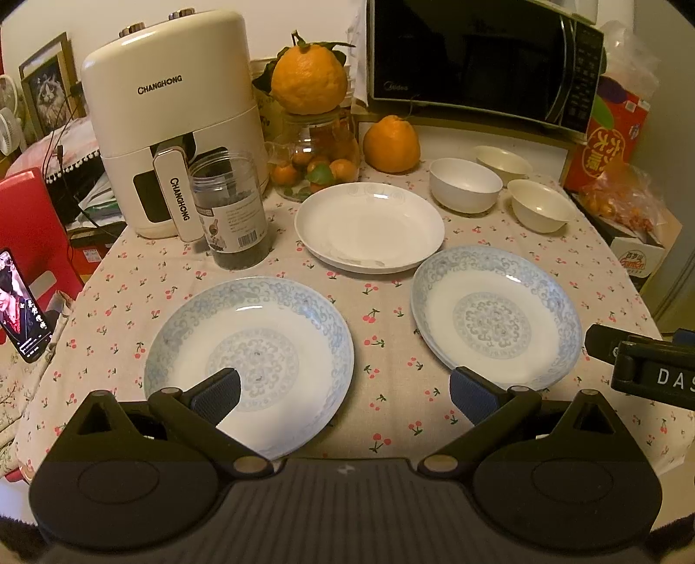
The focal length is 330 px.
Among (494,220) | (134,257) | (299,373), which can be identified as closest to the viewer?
(299,373)

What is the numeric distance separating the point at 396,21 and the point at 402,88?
11.9 cm

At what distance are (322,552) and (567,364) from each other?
0.887ft

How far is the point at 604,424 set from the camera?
0.208 feet

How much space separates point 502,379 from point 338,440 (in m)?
0.143

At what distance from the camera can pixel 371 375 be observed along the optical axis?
9.98 inches

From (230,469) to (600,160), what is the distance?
96.8cm

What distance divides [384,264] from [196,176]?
0.216 meters

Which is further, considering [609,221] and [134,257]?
[609,221]

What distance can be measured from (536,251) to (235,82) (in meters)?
0.431

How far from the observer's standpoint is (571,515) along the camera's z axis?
36mm

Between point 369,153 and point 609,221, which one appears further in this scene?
point 609,221

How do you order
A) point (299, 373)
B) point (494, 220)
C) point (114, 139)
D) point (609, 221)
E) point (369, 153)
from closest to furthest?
point (299, 373) < point (114, 139) < point (494, 220) < point (369, 153) < point (609, 221)

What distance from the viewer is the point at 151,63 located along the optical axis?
0.226 metres

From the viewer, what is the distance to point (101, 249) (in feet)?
2.428

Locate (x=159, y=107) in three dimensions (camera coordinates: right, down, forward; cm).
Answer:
(-20.2, -20.4, 26.7)

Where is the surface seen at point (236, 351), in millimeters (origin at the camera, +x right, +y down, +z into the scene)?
(-91, 48, 263)

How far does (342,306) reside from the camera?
30.4 cm

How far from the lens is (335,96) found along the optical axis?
33.8cm

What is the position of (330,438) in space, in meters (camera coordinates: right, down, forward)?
(-0.010, 0.103, 0.216)

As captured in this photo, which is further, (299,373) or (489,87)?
(489,87)

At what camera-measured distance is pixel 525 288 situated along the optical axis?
30.9 centimetres

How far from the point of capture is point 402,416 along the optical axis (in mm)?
227
